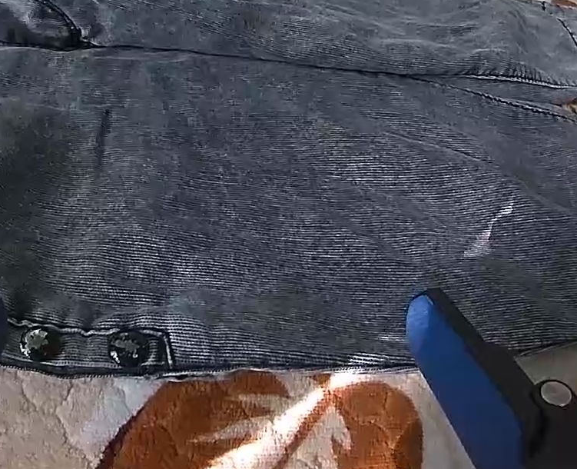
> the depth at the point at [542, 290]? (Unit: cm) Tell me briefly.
About 21.0cm.
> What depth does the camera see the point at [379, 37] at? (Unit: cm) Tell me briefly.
That's 26.6cm.
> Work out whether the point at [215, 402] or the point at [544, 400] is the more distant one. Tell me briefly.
The point at [215, 402] is the farther one.
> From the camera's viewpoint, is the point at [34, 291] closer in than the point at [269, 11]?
Yep.
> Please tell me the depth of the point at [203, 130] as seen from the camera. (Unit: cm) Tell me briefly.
Close to 21.7cm.
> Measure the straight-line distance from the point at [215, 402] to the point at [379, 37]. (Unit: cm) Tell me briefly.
Best guess: 22.1cm.
